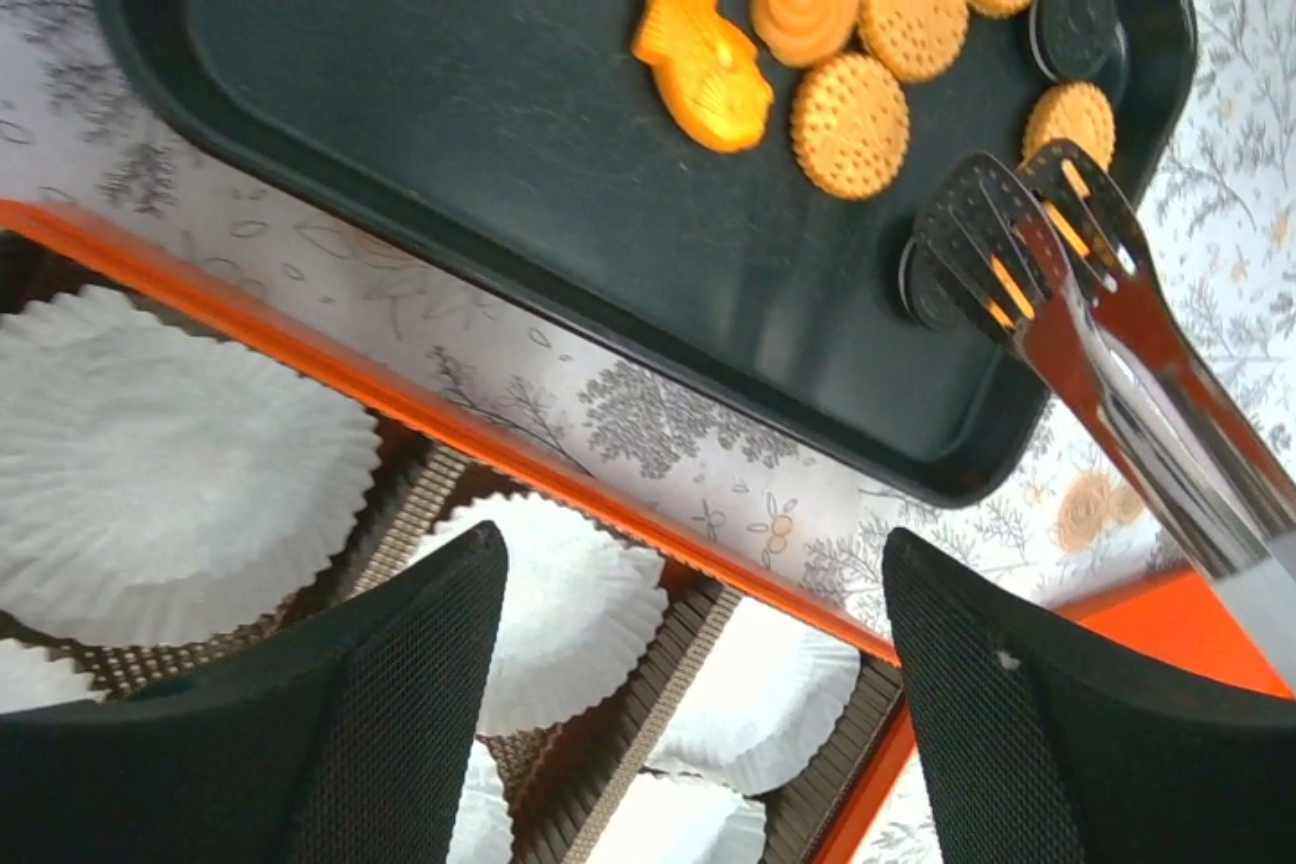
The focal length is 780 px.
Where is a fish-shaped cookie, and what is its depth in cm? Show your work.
Position in the image: (695, 49)
Endpoints: (662, 97), (751, 42)
Apparent size = √((751 − 662)² + (97 − 42)²) = 105 px
True size ≈ 3.4 cm
Depth = focal length × true size ÷ apparent size = 780 × 3.4 ÷ 105 = 25.3 cm
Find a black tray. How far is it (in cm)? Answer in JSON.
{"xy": [458, 117], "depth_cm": 22.3}
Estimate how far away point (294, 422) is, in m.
0.216
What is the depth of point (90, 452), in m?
0.196
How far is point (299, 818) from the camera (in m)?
0.074
